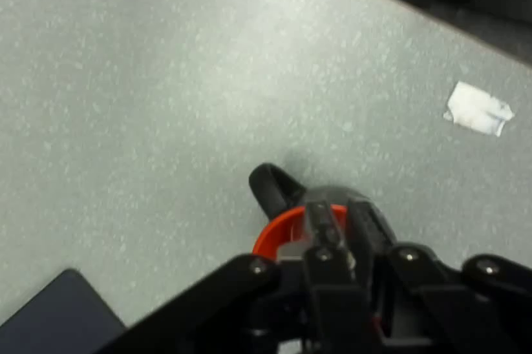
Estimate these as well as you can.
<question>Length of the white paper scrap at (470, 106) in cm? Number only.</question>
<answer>3.8</answer>
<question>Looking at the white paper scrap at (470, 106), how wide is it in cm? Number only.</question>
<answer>2.5</answer>
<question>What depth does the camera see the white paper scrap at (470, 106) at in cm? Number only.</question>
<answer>31.2</answer>
